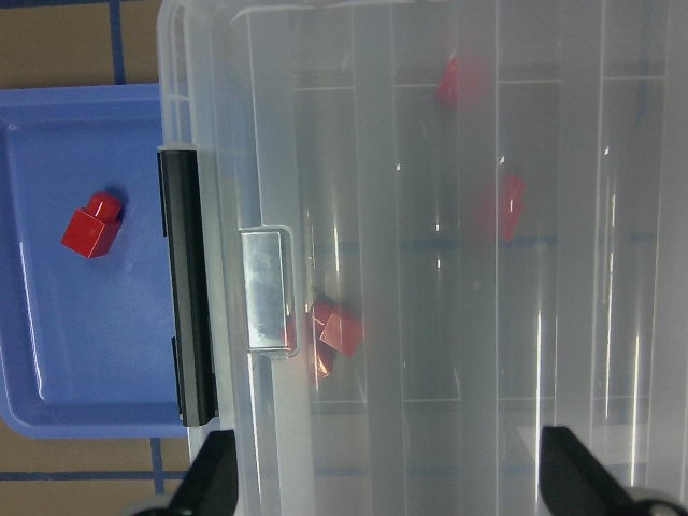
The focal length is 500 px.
offset from gripper axis to the red block @ (91,230) ... left: 9.9 inches; up: 2.0 inches
fingertips to the red block @ (91,230) along approach axis ... 12.0 inches
